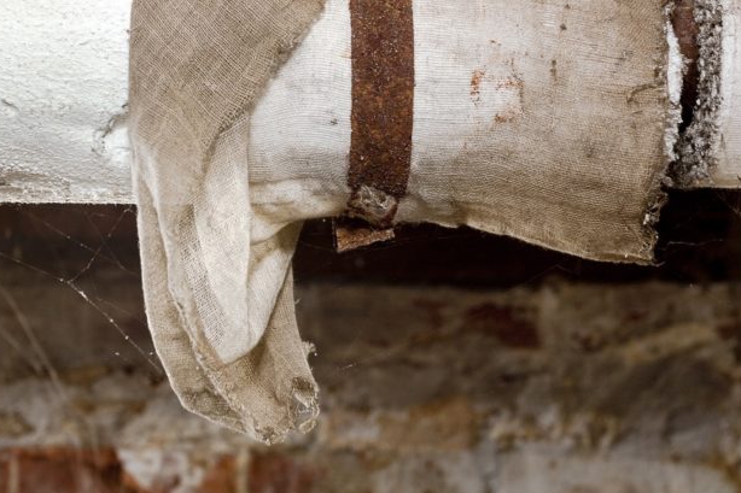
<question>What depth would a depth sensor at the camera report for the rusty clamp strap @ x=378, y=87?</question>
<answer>0.40 m</answer>
